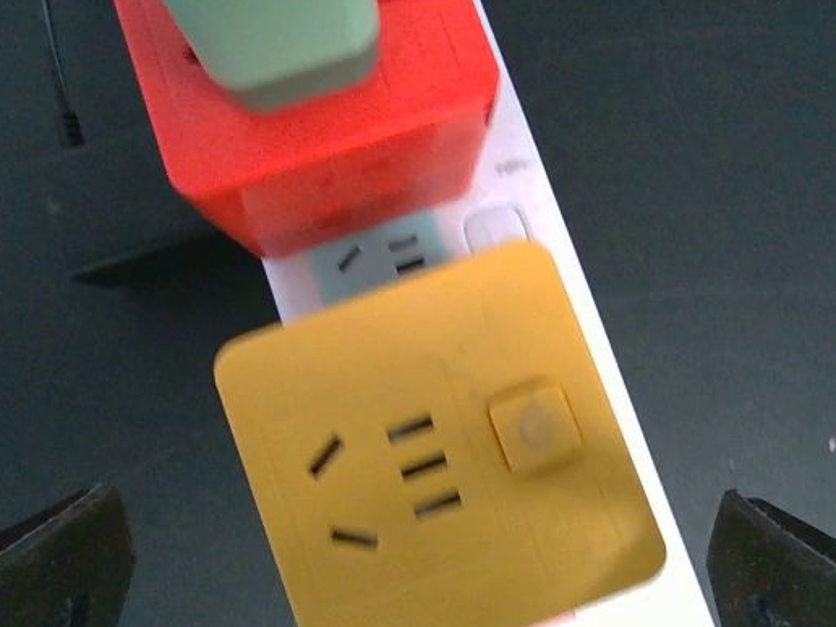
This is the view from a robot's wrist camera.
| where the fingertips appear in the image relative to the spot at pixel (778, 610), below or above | Above |
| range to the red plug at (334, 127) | 4 in |
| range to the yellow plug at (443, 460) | 4 in |
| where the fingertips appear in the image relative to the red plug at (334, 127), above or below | Below |
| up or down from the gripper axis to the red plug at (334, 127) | Up |
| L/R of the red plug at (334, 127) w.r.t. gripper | Left |
